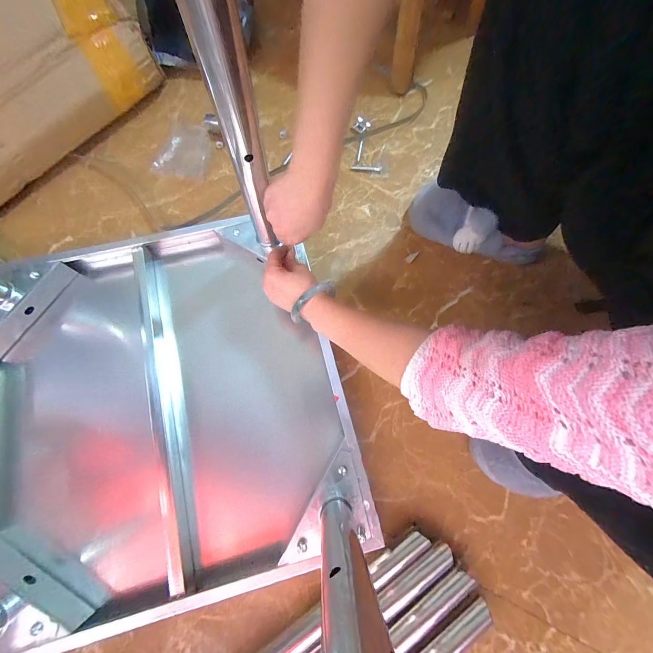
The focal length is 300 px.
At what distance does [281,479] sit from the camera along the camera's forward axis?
44.8 cm

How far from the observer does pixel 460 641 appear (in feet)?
1.13

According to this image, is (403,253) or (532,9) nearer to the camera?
(532,9)

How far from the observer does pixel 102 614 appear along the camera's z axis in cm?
35.9

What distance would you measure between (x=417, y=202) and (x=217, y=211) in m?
0.34

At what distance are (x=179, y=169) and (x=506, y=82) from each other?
501mm

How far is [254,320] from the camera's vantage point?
0.51m

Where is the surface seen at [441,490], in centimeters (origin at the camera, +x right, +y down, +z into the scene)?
(15.9, 22.6, 41.6)

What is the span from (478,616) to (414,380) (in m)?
0.33

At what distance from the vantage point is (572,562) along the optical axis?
389 mm

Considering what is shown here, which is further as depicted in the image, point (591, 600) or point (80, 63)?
point (80, 63)

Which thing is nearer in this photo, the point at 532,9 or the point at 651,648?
the point at 532,9

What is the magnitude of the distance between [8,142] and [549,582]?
1.02m

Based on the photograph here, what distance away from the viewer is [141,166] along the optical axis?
0.54m

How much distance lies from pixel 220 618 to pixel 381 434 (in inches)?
11.59

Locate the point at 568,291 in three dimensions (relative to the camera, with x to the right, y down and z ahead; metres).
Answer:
(0.400, -0.059, 0.498)

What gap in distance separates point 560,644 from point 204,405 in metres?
0.55

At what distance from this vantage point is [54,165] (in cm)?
51.9

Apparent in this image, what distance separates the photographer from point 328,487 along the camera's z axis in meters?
0.37

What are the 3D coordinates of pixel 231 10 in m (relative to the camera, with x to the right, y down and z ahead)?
(-0.065, -0.216, 0.206)

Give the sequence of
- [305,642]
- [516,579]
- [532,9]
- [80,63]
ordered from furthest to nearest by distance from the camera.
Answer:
1. [80,63]
2. [516,579]
3. [305,642]
4. [532,9]

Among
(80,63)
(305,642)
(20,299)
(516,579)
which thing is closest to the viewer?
(305,642)

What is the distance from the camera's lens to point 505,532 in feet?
1.30
